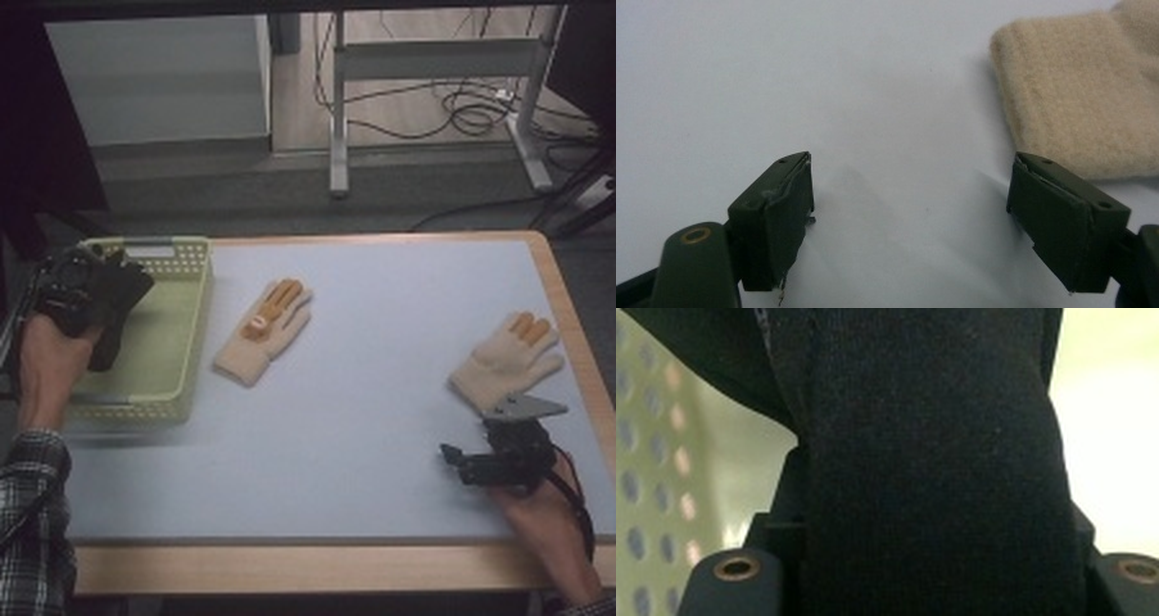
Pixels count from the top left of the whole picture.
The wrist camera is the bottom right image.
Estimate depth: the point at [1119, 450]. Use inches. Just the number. 6.7
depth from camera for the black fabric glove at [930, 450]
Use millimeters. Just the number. 71
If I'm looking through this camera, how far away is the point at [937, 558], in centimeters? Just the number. 6.9
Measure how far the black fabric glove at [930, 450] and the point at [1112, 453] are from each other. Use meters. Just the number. 0.119
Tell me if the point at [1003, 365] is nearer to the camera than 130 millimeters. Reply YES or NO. YES
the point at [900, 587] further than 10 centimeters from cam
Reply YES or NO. NO
